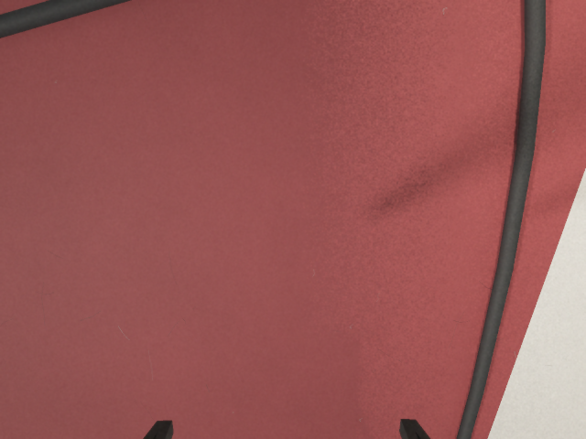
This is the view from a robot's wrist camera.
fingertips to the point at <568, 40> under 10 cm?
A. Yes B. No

B

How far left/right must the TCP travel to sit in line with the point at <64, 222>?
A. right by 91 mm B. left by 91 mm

B

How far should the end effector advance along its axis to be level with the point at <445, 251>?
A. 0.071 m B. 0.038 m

A

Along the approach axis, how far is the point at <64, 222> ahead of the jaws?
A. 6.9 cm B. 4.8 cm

A

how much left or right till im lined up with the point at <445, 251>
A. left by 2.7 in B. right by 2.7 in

B

